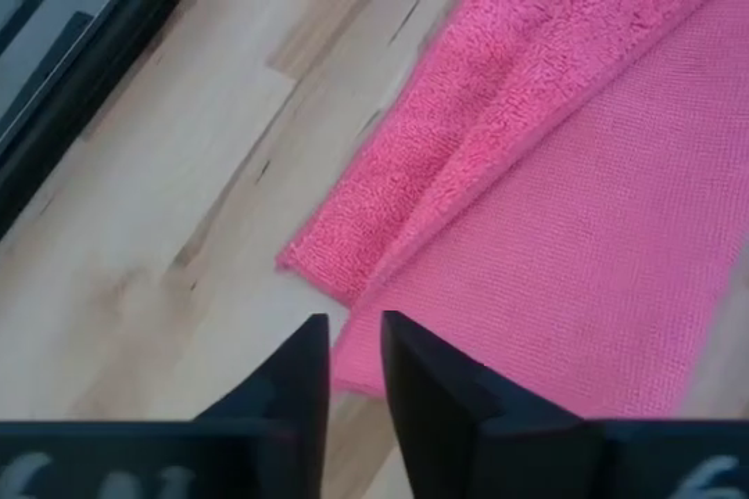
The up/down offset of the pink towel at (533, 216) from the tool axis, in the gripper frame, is 0.5 centimeters up.
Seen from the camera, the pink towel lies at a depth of 19.0 centimeters.
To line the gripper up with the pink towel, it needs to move 8.4 centimeters to the right.
